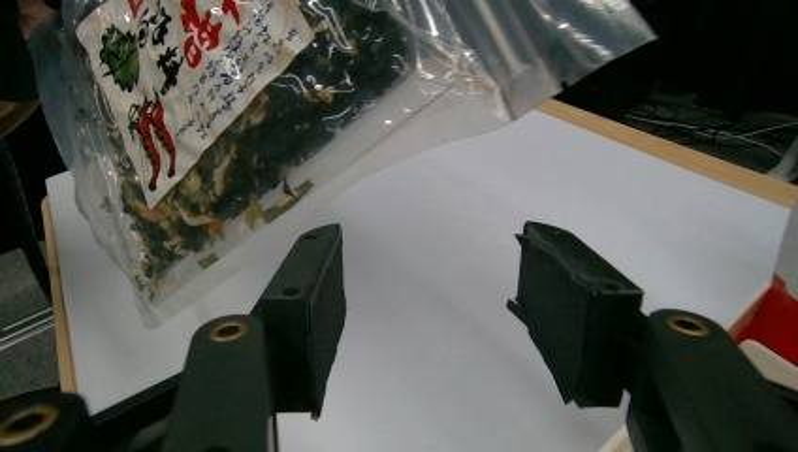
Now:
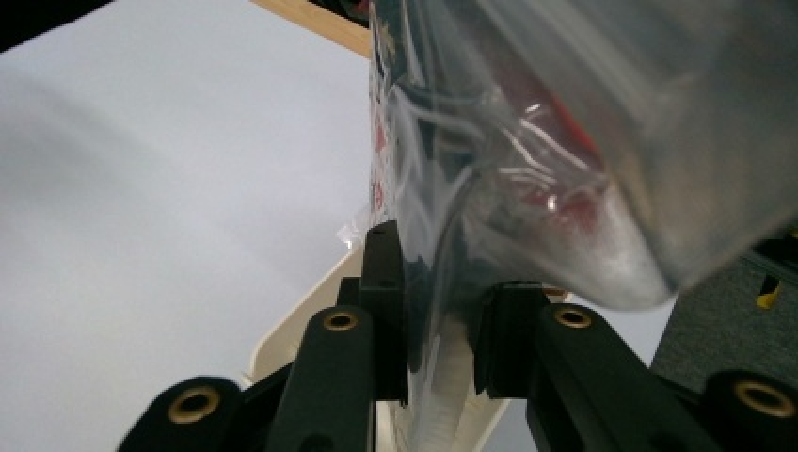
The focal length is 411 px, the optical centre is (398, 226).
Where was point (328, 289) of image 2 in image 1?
hidden
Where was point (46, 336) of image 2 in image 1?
hidden
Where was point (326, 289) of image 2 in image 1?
hidden
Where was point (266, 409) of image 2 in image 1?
on the gripper
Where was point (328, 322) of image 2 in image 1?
on the gripper
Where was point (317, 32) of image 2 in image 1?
[535, 111]
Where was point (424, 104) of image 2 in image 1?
out of view
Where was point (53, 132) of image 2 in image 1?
hidden
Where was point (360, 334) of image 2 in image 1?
on the gripper
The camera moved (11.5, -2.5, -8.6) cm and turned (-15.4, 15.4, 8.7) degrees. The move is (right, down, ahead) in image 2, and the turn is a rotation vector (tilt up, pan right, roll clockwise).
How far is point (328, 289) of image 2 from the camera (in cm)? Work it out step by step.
Same point in image 1: hidden, so can't triangulate
Estimated depth ≈ 30.2 cm
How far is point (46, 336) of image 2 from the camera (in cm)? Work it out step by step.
Same point in image 1: hidden, so can't triangulate
Estimated depth ≈ 31.9 cm
